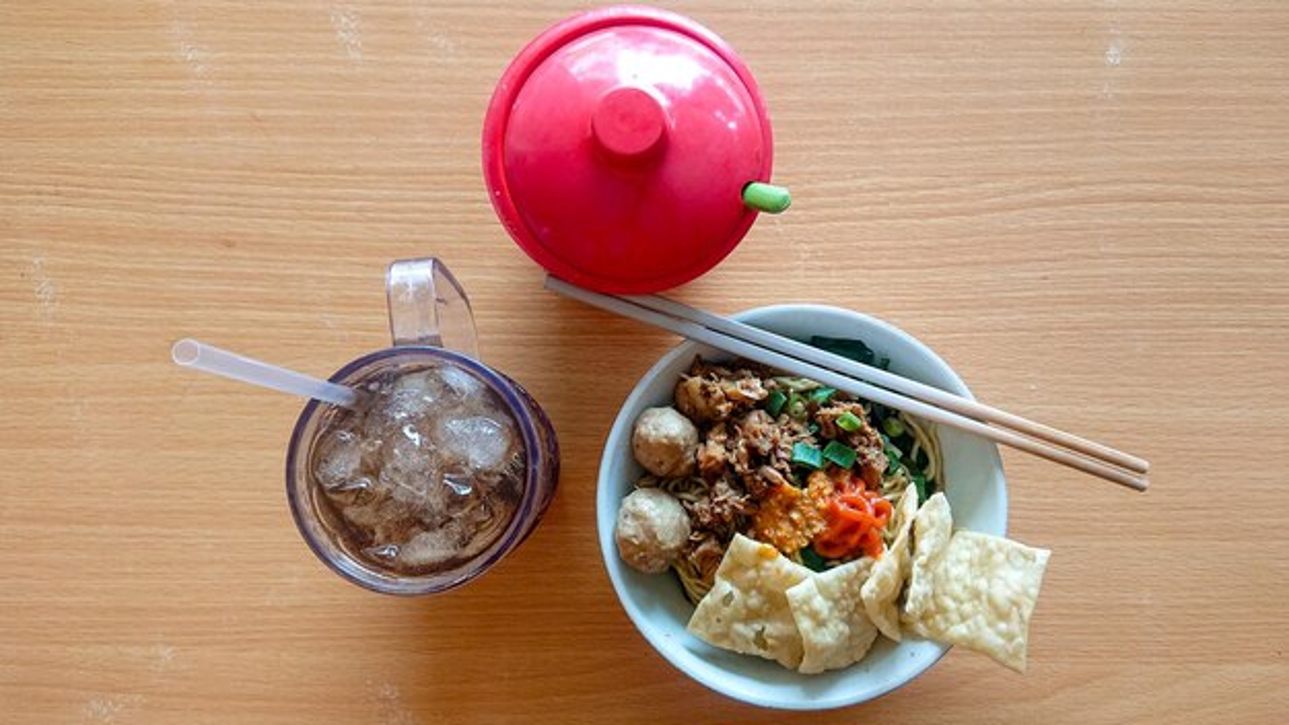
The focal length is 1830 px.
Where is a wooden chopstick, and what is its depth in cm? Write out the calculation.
Location: (847, 384)
Endpoints: (546, 281), (1143, 482)
Apparent span = sqrt((1143 - 546)^2 + (482 - 281)^2) = 630 px
Physical span ≈ 23.8 cm
Distance = focal length * physical span / apparent span = 1830 * 23.8 / 630 = 69.1 cm
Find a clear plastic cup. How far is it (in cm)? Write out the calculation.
Location: (419, 351)
Endpoints: (390, 590), (451, 277)
Apparent span = sqrt((451 - 390)^2 + (590 - 277)^2) = 319 px
Physical span ≈ 11.8 cm
Distance = focal length * physical span / apparent span = 1830 * 11.8 / 319 = 67.7 cm
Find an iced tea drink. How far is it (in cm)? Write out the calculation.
Location: (419, 466)
Endpoints: (316, 553), (517, 384)
Apparent span = sqrt((517 - 316)^2 + (553 - 384)^2) = 263 px
Physical span ≈ 9.8 cm
Distance = focal length * physical span / apparent span = 1830 * 9.8 / 263 = 68.2 cm
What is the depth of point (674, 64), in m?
0.653
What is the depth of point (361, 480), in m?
0.680
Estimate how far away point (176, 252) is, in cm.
74.5
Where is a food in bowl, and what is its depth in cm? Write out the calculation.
Location: (814, 524)
Endpoints: (633, 437), (1024, 623)
Apparent span = sqrt((1024 - 633)^2 + (623 - 437)^2) = 433 px
Physical span ≈ 16.4 cm
Distance = focal length * physical span / apparent span = 1830 * 16.4 / 433 = 69.3 cm
